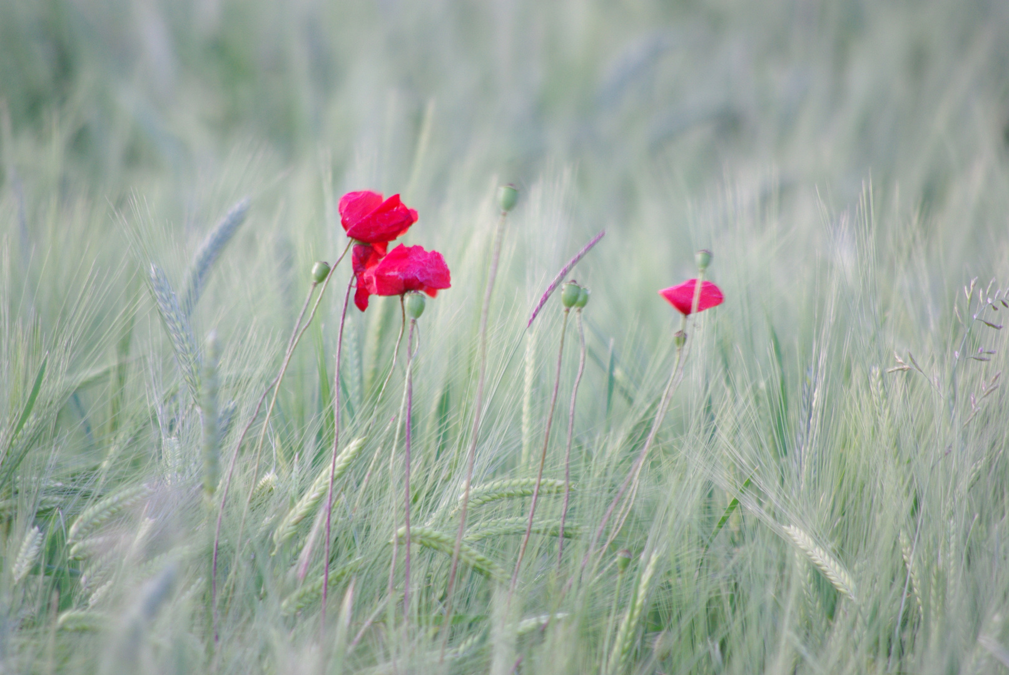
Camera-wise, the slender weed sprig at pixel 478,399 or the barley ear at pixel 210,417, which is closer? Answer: The barley ear.
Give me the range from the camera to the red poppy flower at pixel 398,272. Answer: 58.5 cm.
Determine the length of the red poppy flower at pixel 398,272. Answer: 7.3 cm.
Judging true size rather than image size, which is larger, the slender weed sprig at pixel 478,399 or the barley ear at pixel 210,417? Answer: The slender weed sprig.
